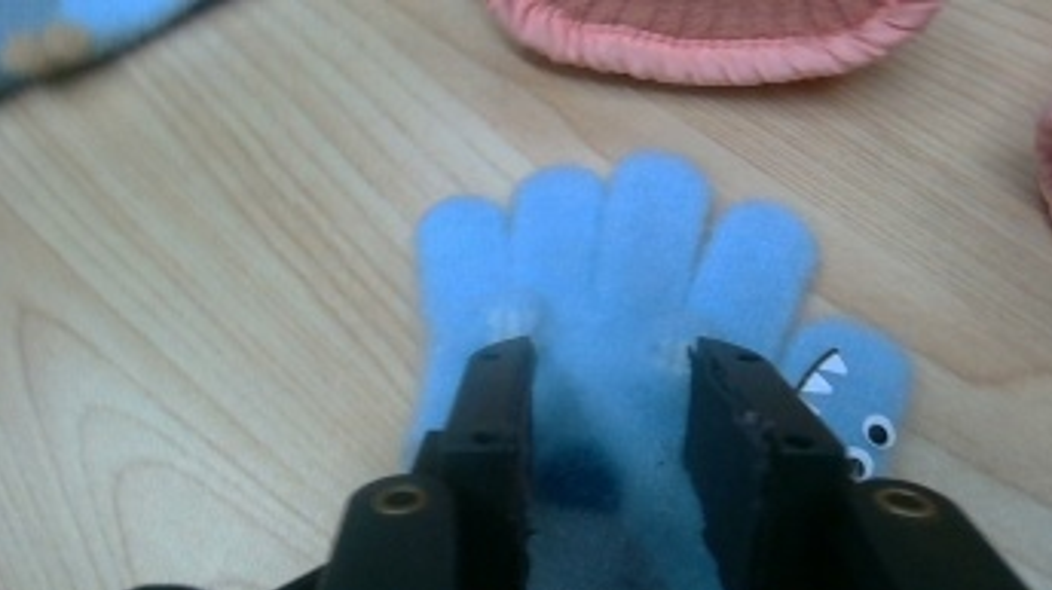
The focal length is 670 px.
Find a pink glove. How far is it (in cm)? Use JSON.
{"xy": [680, 41], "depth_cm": 14.3}
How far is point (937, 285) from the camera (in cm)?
12.5
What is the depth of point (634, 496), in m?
0.096
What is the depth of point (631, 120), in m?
0.149
